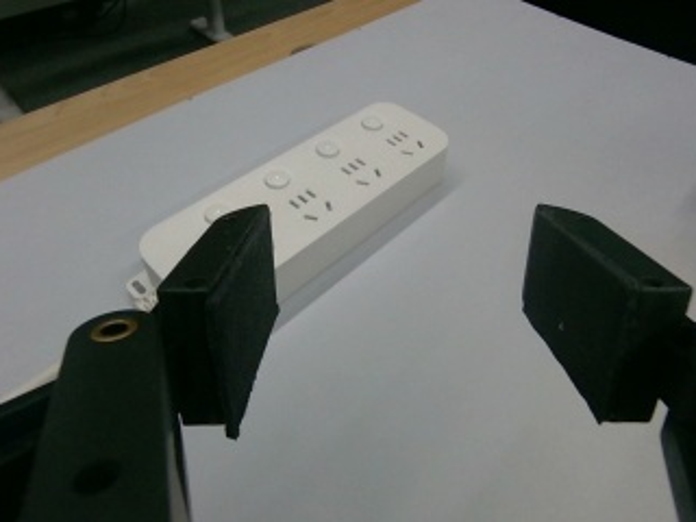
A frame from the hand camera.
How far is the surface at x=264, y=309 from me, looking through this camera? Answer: around 102 mm
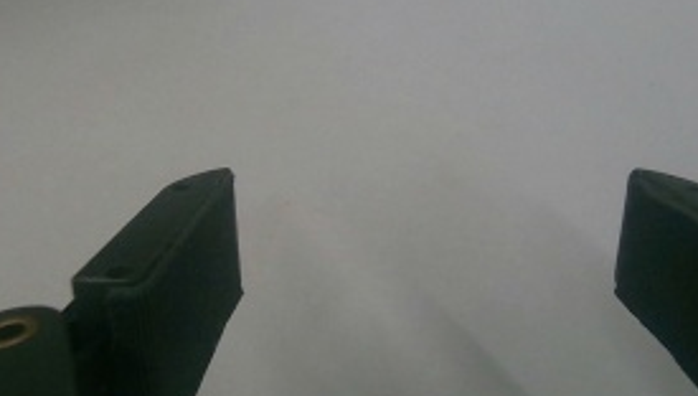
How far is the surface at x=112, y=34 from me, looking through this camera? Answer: around 216 mm
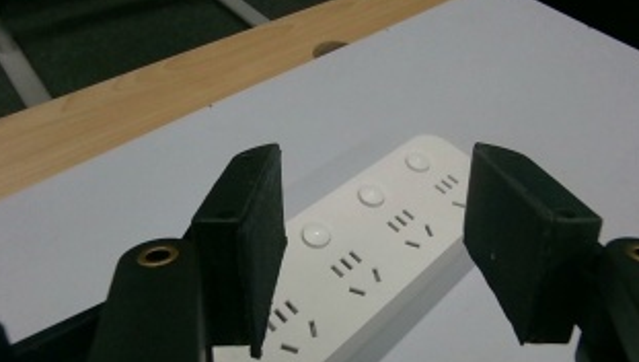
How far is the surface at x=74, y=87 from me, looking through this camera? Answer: around 1385 mm
